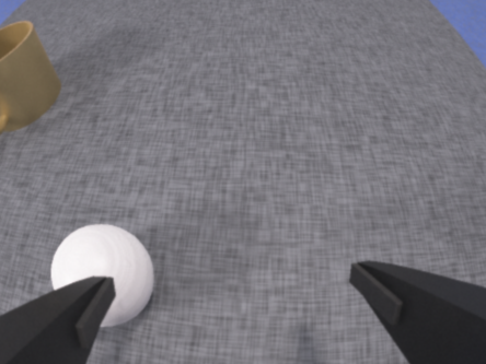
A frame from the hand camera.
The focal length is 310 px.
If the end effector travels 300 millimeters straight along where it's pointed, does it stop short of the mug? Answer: No.
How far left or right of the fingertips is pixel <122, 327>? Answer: 61 millimeters left.
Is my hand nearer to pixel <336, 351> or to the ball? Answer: The ball.
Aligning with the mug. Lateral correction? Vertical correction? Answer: 187 millimeters left and 108 millimeters up.
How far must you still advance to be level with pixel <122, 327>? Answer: 55 millimeters.
